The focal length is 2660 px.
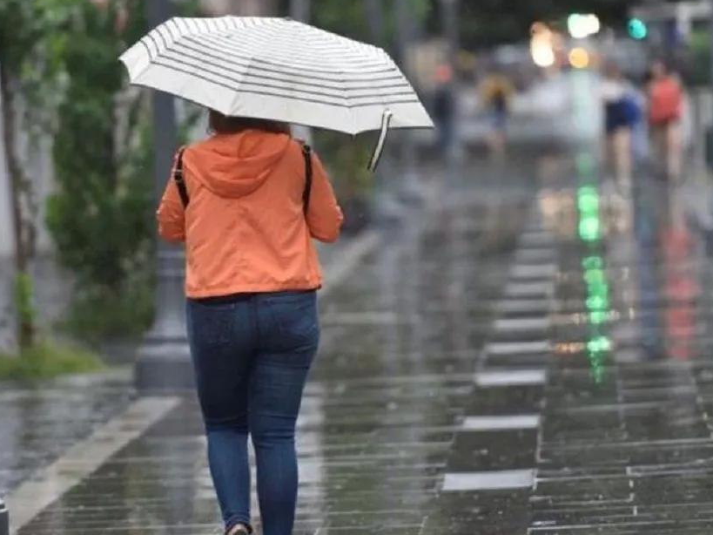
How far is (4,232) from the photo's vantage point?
2941cm

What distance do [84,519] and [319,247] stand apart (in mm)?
18140

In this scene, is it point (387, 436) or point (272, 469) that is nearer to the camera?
point (272, 469)

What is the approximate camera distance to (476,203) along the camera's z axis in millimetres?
39251

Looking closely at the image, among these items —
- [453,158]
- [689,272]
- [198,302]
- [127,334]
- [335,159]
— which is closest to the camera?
[198,302]

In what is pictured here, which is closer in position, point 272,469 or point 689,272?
point 272,469

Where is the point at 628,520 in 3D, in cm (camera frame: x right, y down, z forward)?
(97, 90, 947)

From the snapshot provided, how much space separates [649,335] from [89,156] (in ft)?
13.5

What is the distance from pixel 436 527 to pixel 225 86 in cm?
227

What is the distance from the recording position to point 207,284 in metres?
8.21

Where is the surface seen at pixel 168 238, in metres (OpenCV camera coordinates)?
(-0.60, -0.09, 8.48)

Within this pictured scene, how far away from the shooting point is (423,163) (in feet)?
197

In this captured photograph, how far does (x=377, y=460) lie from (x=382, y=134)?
12.0 feet

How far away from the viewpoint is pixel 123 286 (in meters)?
18.4

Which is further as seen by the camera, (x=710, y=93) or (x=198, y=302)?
(x=710, y=93)

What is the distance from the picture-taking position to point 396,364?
52.6 ft

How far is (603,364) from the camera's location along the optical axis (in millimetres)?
15170

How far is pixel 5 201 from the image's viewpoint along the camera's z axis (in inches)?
1148

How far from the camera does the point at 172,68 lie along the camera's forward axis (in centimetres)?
817

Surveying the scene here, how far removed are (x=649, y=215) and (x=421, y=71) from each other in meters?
27.1

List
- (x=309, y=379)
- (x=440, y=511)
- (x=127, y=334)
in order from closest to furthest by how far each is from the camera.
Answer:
(x=440, y=511) < (x=309, y=379) < (x=127, y=334)

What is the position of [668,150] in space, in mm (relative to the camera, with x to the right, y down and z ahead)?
(4417, -1660, 37661)

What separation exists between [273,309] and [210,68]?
77cm
